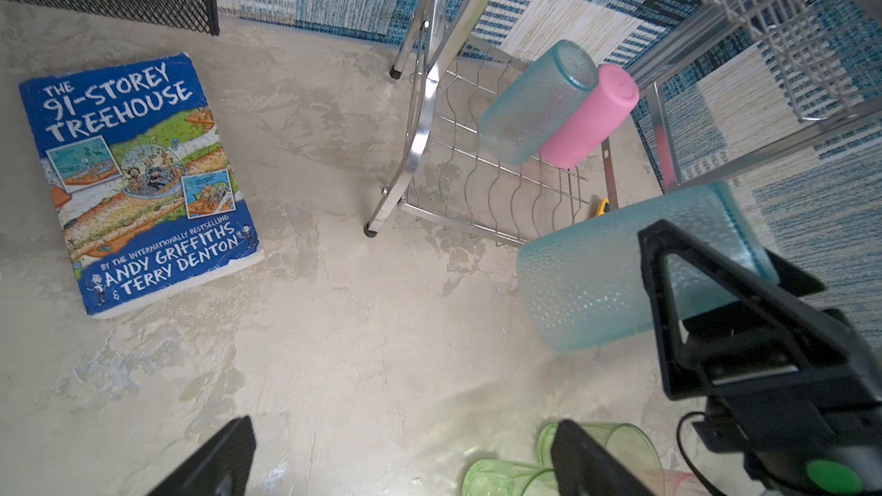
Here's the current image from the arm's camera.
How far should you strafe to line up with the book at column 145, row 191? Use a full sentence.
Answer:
I need to move sideways to line up with the book at column 145, row 191, and the move is 21.2 cm to the left.
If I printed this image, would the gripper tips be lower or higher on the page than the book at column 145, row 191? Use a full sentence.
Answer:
The gripper tips are lower in the image.
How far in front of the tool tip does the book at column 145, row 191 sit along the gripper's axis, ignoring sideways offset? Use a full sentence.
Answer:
Along the tool axis, the book at column 145, row 191 sits beyond the tool tip by 20.7 cm.
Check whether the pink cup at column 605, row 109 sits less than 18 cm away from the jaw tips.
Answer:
No
